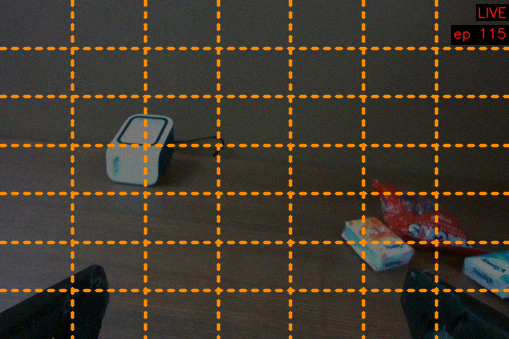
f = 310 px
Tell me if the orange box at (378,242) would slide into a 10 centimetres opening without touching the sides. Yes.
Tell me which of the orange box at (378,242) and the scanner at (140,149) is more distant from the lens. The scanner.
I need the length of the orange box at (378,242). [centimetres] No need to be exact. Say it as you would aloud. Eight centimetres.
